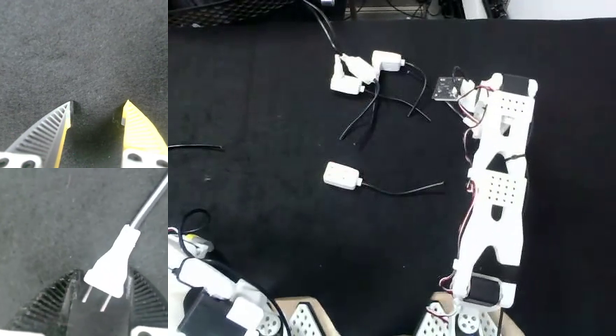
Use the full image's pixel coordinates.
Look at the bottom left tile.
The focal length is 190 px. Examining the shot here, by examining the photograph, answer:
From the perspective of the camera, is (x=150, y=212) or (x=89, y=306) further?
(x=89, y=306)

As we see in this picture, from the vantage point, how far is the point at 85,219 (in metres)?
0.106

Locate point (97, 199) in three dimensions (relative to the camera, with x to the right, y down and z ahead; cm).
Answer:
(0.8, -2.8, 10.2)

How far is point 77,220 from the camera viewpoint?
10.7cm

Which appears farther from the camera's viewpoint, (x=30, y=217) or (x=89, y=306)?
(x=89, y=306)

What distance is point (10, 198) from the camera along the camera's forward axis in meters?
0.102

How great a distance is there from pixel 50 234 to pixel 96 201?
0.033 meters

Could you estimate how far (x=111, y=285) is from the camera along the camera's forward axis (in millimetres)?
116

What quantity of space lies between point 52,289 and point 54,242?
0.028 metres

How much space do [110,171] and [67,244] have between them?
0.046 metres

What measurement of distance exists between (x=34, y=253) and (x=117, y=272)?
0.052 m

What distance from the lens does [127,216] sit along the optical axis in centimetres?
10.5

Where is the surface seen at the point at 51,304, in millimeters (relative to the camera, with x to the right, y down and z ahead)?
(-16, 26, 95)

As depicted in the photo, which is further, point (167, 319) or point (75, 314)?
point (75, 314)

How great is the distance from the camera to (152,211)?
10.2 centimetres

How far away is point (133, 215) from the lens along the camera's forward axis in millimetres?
105

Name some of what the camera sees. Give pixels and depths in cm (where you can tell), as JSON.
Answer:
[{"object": "plug cord", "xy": [159, 191]}, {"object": "white two-prong plug", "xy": [114, 259], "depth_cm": 11.7}]

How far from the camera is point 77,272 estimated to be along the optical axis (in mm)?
121
